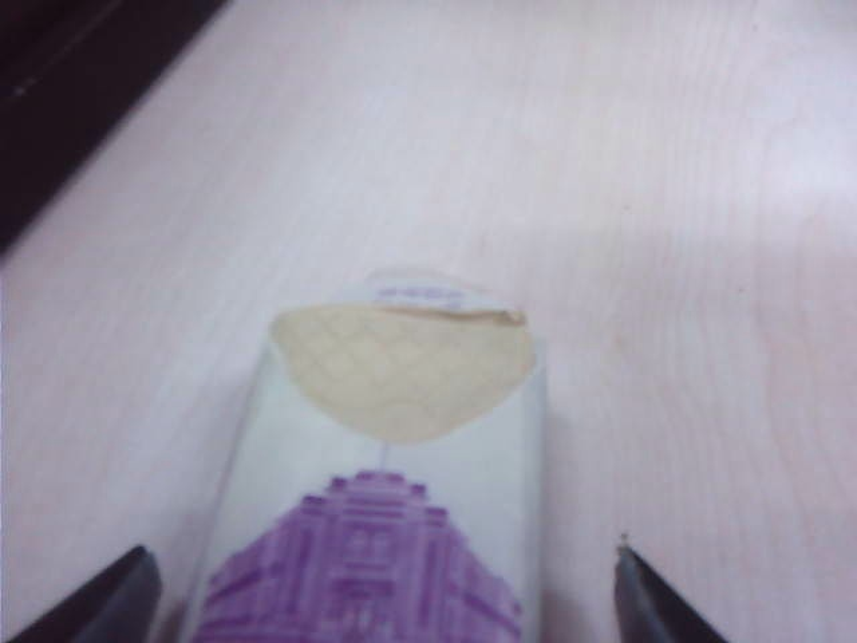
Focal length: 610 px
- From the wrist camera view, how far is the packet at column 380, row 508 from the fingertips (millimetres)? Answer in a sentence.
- The packet at column 380, row 508 is located 11 mm from the end effector's fingertips.
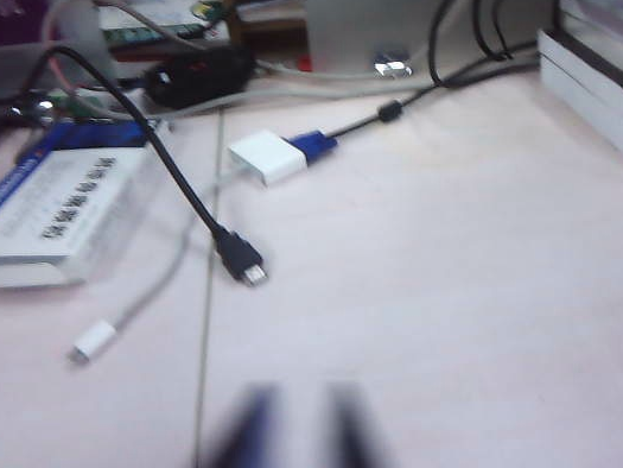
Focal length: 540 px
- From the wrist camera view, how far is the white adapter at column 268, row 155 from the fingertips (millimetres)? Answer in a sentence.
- The white adapter at column 268, row 155 is located 348 mm from the end effector's fingertips.
